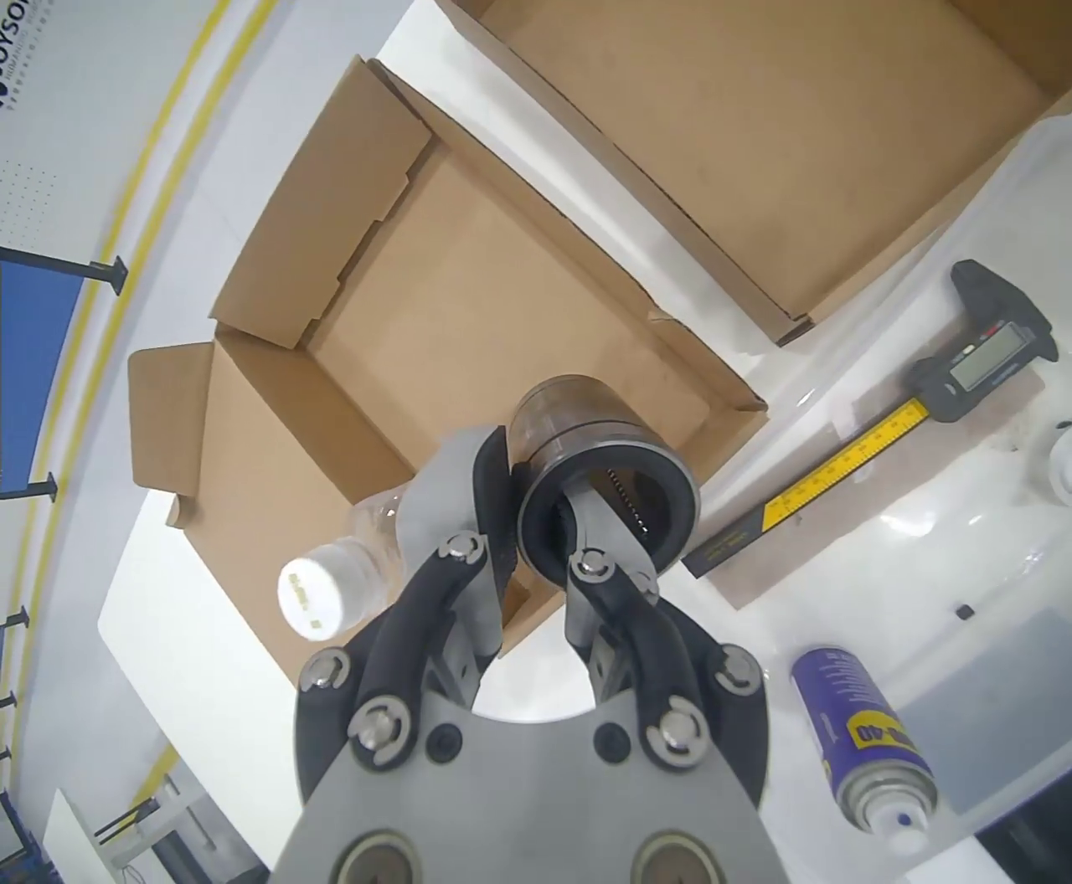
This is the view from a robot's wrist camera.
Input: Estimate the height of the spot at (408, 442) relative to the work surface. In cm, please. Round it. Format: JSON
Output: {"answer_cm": 0}
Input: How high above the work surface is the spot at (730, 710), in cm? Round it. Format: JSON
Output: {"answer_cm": 21}
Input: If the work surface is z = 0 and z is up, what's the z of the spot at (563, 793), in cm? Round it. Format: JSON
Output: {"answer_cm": 23}
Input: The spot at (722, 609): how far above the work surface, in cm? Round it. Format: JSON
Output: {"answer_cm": 0}
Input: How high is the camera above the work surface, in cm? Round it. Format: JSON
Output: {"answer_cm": 27}
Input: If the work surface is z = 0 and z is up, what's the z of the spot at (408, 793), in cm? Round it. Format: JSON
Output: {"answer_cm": 24}
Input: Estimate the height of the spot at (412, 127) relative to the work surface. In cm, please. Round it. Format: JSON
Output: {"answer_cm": 3}
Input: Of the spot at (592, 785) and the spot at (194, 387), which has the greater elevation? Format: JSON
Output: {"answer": "spot at (592, 785)"}
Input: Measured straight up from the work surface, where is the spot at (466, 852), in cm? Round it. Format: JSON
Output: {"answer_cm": 24}
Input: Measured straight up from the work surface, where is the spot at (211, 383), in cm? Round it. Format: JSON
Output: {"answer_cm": 6}
